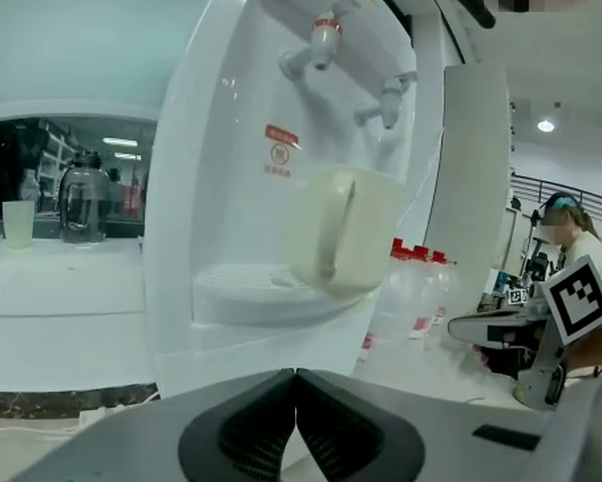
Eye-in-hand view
**Camera distance of point (472, 318) in mm? Leave out the unit.**
199

**Camera distance of point (285, 287) in mm? Leave out the unit.**
137

**Camera distance of point (121, 202) in mm? Leave out the unit.**
556

**Camera distance of point (417, 349) in mm? Leave out the unit.**
741

**Camera distance of point (278, 90) in mm? Leave out the unit.**
165

